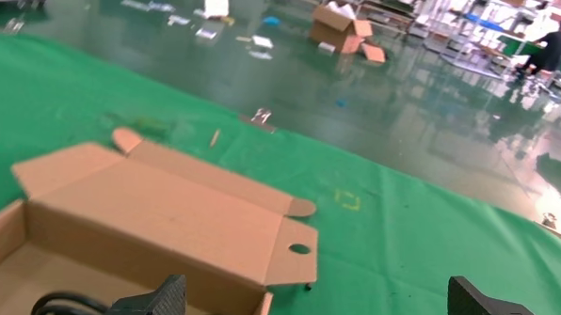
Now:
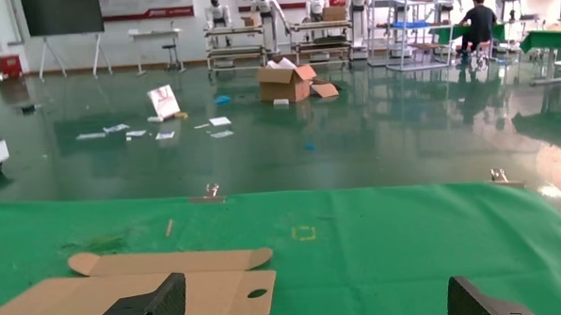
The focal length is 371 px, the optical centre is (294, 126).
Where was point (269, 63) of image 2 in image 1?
[330, 4]
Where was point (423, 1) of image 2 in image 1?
[508, 4]
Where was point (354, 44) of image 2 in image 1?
[418, 19]
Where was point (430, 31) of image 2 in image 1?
[500, 37]
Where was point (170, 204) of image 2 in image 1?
[219, 113]
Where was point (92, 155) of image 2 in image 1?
[131, 24]
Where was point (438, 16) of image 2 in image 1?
[514, 25]
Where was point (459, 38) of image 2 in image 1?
[525, 56]
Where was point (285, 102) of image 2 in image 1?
[330, 49]
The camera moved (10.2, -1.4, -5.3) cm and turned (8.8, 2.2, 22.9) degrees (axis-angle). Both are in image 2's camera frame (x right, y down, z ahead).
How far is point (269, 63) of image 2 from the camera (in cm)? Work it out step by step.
In image 1: (330, 4)
Lens distortion: small
With the camera's turn undone = (330, 4) rotated by (-8.8, -2.2, -22.9) degrees = (278, 62)
Shift in x = 278 - 269 = 9 px, too small to triangulate
Depth by eye ≈ 443.1 cm
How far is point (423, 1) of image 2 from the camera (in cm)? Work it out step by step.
In image 1: (508, 4)
Lens distortion: small
With the camera's turn undone = (508, 4) rotated by (-8.8, -2.2, -22.9) degrees = (431, 0)
Shift in x = 431 - 423 = 8 px, too small to triangulate
Depth by eye ≈ 616.2 cm
